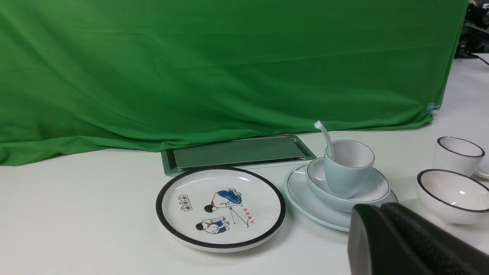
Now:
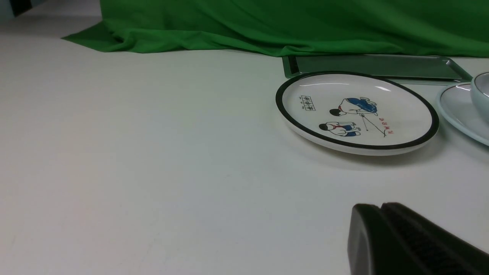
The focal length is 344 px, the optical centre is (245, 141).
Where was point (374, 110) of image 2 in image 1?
[239, 201]
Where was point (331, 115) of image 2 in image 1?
[206, 212]
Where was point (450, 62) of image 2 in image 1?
[296, 139]
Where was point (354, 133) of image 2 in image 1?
[224, 228]
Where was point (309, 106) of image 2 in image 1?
[187, 205]
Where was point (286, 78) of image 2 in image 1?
[165, 176]
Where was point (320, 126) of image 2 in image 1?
[196, 226]
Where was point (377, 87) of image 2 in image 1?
[240, 178]
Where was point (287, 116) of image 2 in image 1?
[167, 225]
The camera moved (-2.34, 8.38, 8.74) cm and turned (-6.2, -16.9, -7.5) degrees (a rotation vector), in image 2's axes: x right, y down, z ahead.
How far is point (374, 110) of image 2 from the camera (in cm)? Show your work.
Match in image 1: (239, 201)
Lens distortion: small
Corrected for the turn = (239, 201) rotated by (6.2, 16.9, 7.5) degrees = (337, 170)
Disparity in y = 170 − 110 = 60 px
Pixels from centre = 170 − 141 = 29 px
Depth = (focal length × move down − pixels from centre × move ahead) ÷ disparity = (344 × 8.38 − 29 × 8.74) ÷ 60 = (2882.72 − 253.46) ÷ 60 = 2629.26 ÷ 60 = 43.8 cm
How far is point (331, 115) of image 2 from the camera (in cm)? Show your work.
Match in image 1: (206, 212)
Lens distortion: small
Corrected for the turn = (206, 212) rotated by (6.2, 16.9, 7.5) degrees = (301, 175)
Disparity in y = 175 − 115 = 60 px
Pixels from centre = 175 − 141 = 34 px
Depth = (focal length × move down − pixels from centre × move ahead) ÷ disparity = (344 × 8.38 − 34 × 8.74) ÷ 60 = (2882.72 − 297.16) ÷ 60 = 2585.56 ÷ 60 = 43.1 cm
